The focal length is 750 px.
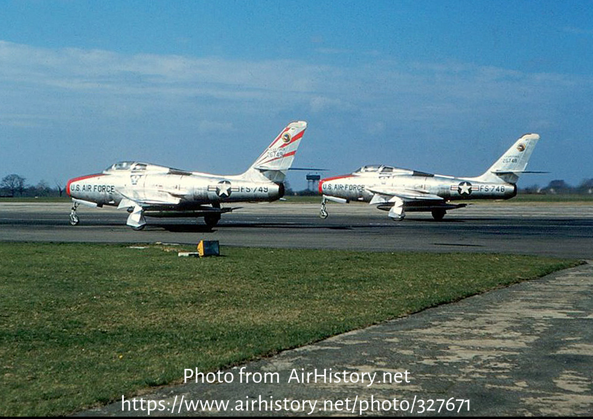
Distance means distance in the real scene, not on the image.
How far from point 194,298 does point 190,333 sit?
3290 mm

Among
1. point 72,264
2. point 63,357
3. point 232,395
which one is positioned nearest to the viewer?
point 232,395

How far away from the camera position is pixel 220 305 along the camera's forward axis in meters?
13.4

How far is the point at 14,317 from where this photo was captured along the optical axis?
11.7 meters

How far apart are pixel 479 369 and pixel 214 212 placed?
30370 mm

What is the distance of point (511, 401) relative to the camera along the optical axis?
7186mm

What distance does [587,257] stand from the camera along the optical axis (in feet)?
76.7

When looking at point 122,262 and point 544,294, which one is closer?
point 544,294

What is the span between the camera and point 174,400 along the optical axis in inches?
286

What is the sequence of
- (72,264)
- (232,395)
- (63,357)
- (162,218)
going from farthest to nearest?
1. (162,218)
2. (72,264)
3. (63,357)
4. (232,395)

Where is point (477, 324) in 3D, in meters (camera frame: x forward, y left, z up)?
(11.50, -2.77, -1.75)

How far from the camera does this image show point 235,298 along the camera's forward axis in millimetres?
14105

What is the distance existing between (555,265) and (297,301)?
945 centimetres

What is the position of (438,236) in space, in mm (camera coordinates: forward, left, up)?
(32841, -6183, -1161)

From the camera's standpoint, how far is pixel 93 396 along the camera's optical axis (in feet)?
24.1

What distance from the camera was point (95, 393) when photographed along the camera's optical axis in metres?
7.45

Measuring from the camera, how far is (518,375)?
8.23 metres

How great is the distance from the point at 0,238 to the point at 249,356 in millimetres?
24454

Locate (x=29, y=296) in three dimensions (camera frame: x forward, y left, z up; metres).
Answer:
(13.86, 4.92, -1.60)

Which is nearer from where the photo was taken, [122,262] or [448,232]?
[122,262]

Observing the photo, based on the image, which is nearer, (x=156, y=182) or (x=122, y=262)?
(x=122, y=262)

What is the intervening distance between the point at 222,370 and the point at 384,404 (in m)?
2.18

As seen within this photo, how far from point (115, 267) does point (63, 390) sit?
11.3m
